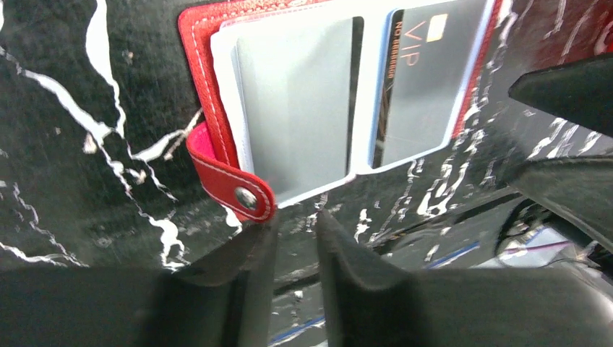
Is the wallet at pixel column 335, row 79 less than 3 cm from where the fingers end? Nope
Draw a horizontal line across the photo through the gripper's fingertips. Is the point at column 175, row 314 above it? Nope
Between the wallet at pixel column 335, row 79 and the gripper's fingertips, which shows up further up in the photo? The wallet at pixel column 335, row 79
